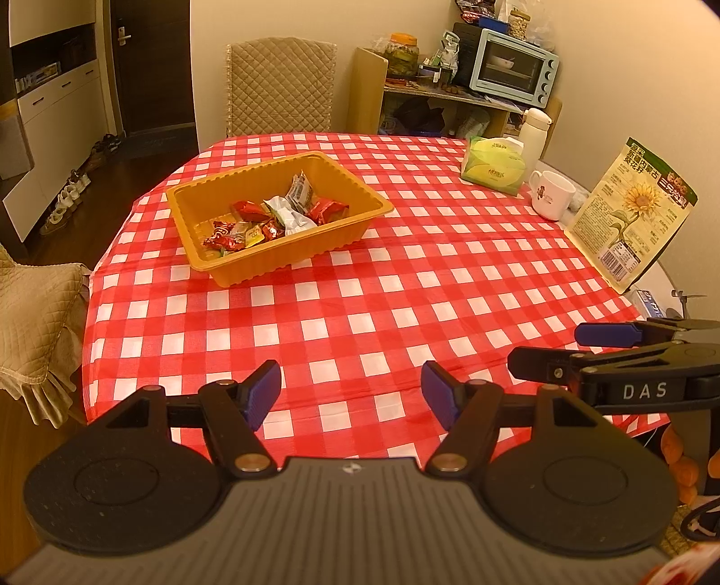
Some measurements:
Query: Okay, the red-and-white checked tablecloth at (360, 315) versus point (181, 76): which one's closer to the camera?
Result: The red-and-white checked tablecloth at (360, 315).
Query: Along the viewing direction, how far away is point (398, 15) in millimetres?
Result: 1132 millimeters.
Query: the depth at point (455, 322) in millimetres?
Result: 411 millimeters.
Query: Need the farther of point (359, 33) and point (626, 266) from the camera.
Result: Point (359, 33).
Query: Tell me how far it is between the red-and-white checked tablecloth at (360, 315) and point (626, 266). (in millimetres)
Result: 512 millimeters.
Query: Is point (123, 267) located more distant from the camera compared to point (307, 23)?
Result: No.
